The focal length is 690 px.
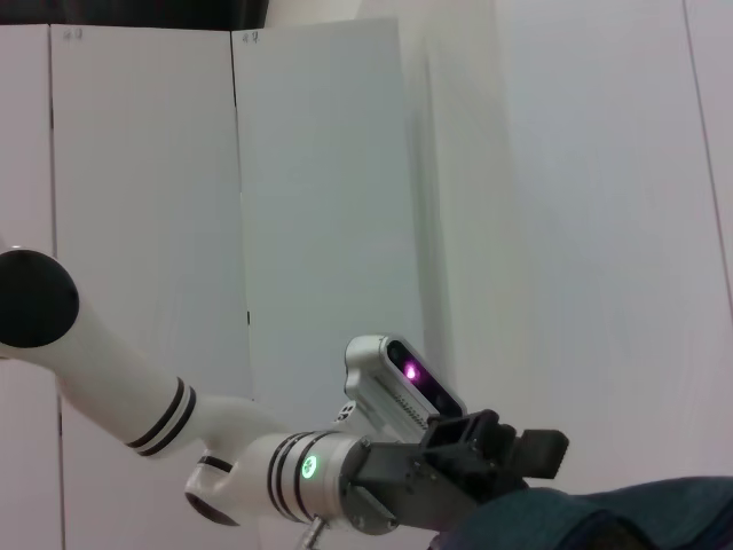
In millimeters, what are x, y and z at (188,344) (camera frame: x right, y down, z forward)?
(-402, 144, 1506)

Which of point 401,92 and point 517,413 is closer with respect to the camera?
point 517,413

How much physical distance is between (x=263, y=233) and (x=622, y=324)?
0.895 m

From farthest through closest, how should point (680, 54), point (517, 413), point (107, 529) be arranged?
1. point (107, 529)
2. point (517, 413)
3. point (680, 54)

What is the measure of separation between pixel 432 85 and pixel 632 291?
831 mm

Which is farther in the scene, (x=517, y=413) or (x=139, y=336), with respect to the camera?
(x=139, y=336)

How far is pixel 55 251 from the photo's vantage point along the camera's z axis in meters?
1.491

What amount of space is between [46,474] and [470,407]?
2.870 ft

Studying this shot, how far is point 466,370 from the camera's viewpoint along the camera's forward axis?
1.352 m

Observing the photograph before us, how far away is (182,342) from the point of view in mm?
1506

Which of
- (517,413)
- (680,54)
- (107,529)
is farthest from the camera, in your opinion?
(107,529)

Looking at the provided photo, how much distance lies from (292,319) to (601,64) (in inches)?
34.26

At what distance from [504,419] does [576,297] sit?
1.085 feet

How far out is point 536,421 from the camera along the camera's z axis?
1063 millimetres

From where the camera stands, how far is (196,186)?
154.8 centimetres

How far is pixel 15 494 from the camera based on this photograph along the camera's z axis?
55.82 inches

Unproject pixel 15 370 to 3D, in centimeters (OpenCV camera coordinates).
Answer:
(-74.4, 19.2, 145.3)

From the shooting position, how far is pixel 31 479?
1427mm

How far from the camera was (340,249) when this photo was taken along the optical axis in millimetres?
1516

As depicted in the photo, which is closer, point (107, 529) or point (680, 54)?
point (680, 54)

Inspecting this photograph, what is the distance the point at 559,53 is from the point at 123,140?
3.291ft

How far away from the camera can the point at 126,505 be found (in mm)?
1449

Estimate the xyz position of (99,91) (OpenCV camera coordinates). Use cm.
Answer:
(-60.7, -41.3, 154.4)
